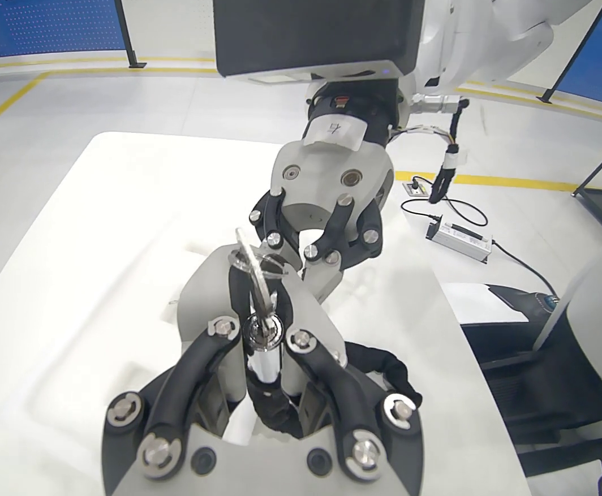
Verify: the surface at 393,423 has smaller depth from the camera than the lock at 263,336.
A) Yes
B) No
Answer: A
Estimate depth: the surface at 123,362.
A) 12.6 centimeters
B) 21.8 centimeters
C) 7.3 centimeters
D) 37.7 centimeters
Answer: B
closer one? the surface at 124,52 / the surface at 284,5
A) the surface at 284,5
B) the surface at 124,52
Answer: A
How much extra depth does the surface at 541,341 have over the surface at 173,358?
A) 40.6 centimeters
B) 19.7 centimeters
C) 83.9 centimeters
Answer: A
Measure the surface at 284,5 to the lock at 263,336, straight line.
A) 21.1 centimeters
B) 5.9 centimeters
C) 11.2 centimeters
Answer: C
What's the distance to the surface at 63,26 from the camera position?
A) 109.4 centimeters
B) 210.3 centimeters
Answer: B
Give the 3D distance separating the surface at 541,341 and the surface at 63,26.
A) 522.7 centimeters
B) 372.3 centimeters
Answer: B
